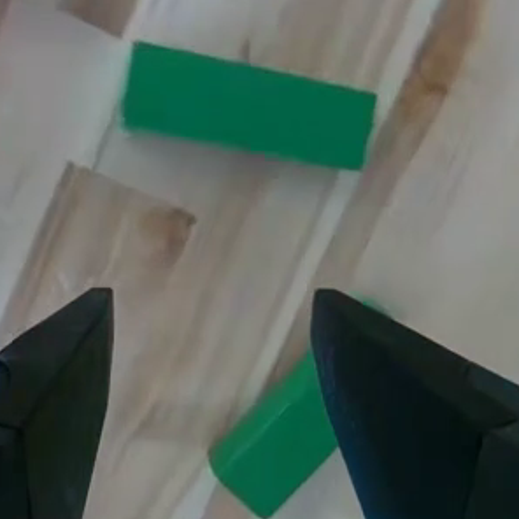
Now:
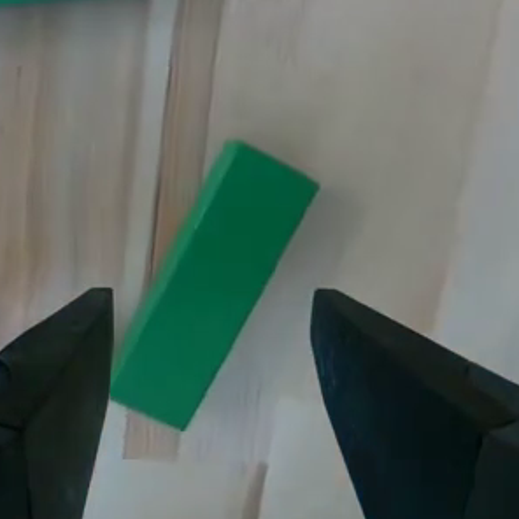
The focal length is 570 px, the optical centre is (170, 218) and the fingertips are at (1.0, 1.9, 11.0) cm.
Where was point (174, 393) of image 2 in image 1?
[267, 487]
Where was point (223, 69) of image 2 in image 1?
[374, 243]
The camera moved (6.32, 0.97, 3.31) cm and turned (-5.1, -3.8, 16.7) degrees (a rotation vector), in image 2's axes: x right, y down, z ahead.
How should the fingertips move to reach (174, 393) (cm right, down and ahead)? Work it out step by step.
Match in image 1: (267, 487)
Lens distortion: small
With the camera's turn undone = (267, 487) rotated by (5.1, 3.8, -16.7) degrees = (367, 389)
Disparity in x = 367 - 174 = 193 px
Pixels from centre = 367 - 170 = 197 px
Depth = (focal length * move right - pixels from centre * move ahead) / disparity = (570 * 6.32 - 197 * 3.31) / 193 = (3602.4 - 652.07) / 193 = 2950.33 / 193 = 15.3 cm
Right of the camera = (x - centre x) * depth / focal length = (174 - 170) * 15.3 / 570 = 0.1 cm
Down from the camera = (y - centre y) * depth / focal length = (393 - 218) * 15.3 / 570 = 4.7 cm
From the fingertips = (right, down, depth) - fingertips = (0.1, 4.7, 15.3) - (1.0, 1.9, 11.0) = (-0.9, 2.8, 4.3) cm
Between the fingers? no
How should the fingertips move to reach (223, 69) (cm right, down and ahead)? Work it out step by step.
Match in image 1: (374, 243)
Lens distortion: small
With the camera's turn undone = (374, 243) rotated by (5.1, 3.8, -16.7) degrees = (409, 126)
Disparity in x = 409 - 223 = 186 px
Pixels from centre = 409 - 170 = 239 px
Depth = (focal length * move right - pixels from centre * move ahead) / disparity = (570 * 6.32 - 239 * 3.31) / 186 = (3602.4 - 791.09) / 186 = 2811.31 / 186 = 15.1 cm
Right of the camera = (x - centre x) * depth / focal length = (223 - 170) * 15.1 / 570 = 1.4 cm
Down from the camera = (y - centre y) * depth / focal length = (69 - 218) * 15.1 / 570 = -3.9 cm
From the fingertips = (right, down, depth) - fingertips = (1.4, -3.9, 15.1) - (1.0, 1.9, 11.0) = (0.4, -5.8, 4.1) cm
Between the fingers? no
